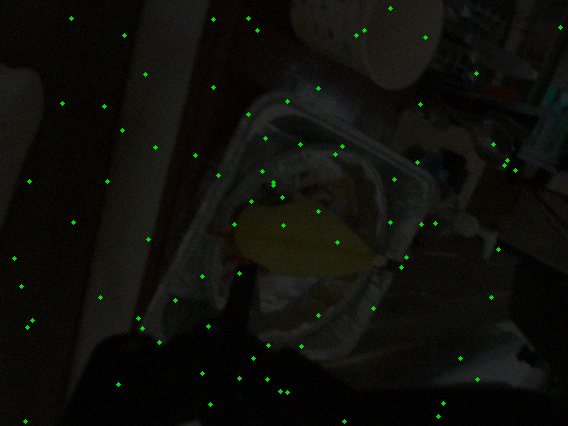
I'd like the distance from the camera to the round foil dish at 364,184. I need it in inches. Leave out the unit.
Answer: 20.4
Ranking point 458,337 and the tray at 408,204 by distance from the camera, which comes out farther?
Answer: point 458,337
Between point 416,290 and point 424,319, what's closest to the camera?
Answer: point 424,319
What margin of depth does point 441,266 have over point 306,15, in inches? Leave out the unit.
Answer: 68.0
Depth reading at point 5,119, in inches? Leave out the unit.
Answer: 19.7
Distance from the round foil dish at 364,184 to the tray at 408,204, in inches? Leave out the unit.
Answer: 2.7
